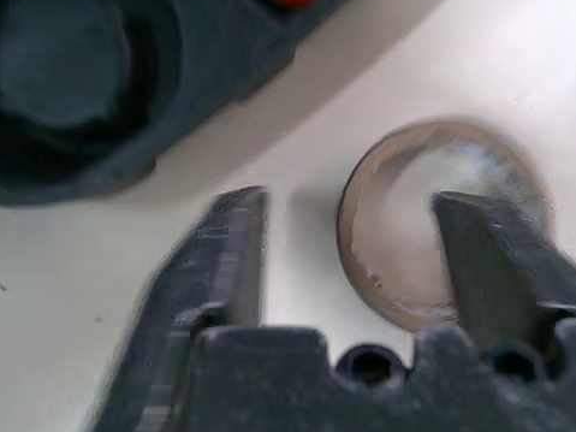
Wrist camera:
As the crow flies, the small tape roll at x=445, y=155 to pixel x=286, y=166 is 4.2cm.
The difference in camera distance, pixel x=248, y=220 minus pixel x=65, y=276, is -5.1cm.
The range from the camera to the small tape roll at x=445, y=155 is 12.0cm.
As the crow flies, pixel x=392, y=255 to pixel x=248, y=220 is 5.3cm.
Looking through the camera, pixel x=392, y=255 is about 12.2cm away.
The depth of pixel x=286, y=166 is 12.6cm.
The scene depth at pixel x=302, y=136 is 12.6cm.
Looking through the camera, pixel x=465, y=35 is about 12.1cm away.
